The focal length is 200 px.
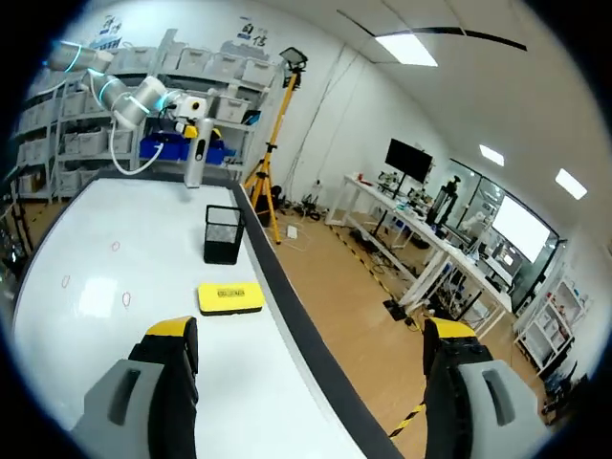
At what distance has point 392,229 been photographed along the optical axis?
12.126ft

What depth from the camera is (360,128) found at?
9.248ft

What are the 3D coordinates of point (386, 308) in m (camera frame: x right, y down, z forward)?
(0.699, 0.687, 1.682)

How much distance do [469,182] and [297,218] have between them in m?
5.00

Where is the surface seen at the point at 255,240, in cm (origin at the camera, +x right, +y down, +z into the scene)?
(-14.3, 1.7, 51.0)

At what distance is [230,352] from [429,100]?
13.372 feet

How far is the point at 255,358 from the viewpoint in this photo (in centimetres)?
24.4

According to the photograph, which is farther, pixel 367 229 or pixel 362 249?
pixel 367 229

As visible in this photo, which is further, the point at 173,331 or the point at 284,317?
the point at 284,317

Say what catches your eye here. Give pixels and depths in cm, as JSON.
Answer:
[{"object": "eraser", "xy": [229, 297], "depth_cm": 29.0}]

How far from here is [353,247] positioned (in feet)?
8.21

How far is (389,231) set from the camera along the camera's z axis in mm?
3543

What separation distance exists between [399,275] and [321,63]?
115.84 inches

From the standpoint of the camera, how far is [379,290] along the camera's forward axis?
188.4 cm

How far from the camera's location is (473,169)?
402.4cm

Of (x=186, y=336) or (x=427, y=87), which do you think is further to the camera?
(x=427, y=87)

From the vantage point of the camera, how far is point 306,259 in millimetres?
1911

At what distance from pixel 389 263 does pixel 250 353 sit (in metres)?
2.52
